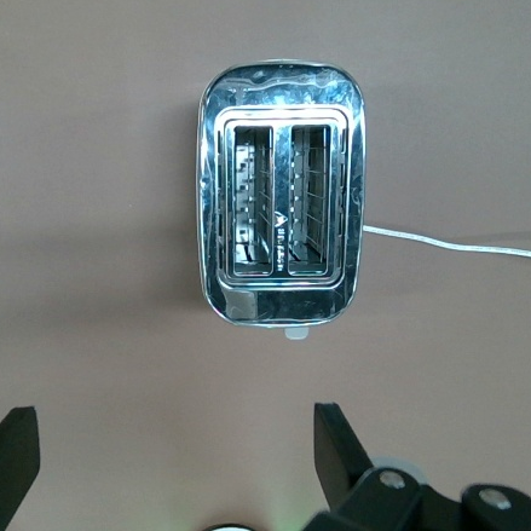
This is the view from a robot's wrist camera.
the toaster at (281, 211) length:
24.5 centimetres
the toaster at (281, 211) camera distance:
43.7 centimetres
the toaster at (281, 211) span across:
15.5 centimetres
